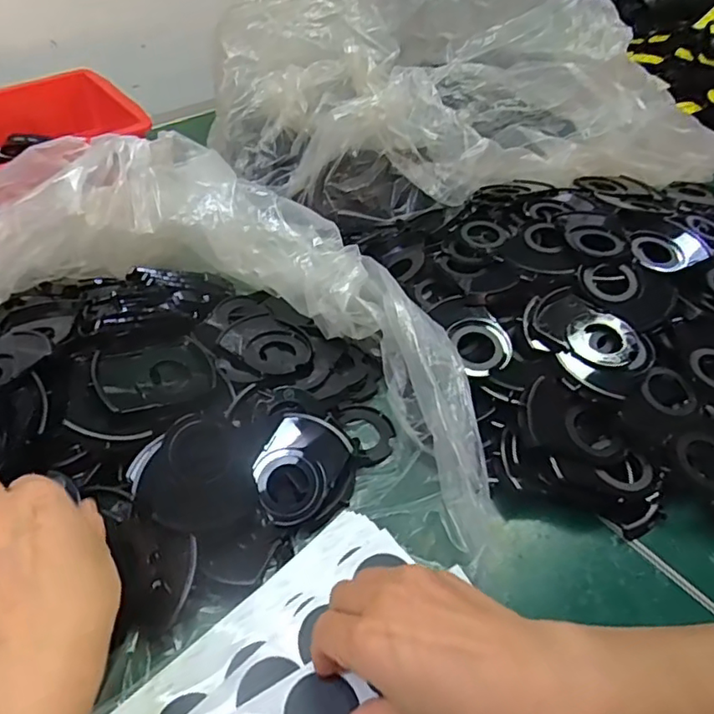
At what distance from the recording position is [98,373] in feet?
1.356

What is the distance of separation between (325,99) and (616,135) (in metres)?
0.330

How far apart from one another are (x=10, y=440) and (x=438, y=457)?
282 mm

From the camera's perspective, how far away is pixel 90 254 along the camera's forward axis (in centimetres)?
51.2

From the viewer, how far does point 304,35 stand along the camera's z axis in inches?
24.34

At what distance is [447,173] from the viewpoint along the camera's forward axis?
0.602m

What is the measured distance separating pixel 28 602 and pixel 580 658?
0.246 m

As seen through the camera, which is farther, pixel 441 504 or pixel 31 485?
pixel 441 504

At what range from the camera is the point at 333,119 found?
57.1 cm

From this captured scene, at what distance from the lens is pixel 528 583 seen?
0.383 meters

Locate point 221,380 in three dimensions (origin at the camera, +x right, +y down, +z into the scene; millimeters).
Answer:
(-103, 18, 442)

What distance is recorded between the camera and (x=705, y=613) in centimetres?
37.2

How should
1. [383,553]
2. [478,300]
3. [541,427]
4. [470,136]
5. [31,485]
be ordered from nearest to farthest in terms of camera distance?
[31,485], [383,553], [541,427], [478,300], [470,136]

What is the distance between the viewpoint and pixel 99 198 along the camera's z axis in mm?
499

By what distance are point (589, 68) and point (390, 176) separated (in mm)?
251

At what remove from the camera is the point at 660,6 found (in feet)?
3.296

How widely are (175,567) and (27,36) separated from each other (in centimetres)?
99.2

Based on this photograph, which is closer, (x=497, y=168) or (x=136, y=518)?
(x=136, y=518)

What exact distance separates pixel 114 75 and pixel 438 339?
952mm

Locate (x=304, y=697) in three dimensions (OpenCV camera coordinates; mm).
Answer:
(-29, 185, 323)

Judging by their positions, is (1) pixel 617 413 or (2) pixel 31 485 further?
(1) pixel 617 413

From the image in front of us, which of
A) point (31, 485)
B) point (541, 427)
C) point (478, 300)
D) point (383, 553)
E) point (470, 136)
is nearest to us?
point (31, 485)

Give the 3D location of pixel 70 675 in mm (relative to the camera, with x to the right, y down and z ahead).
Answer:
(-121, 134, 246)
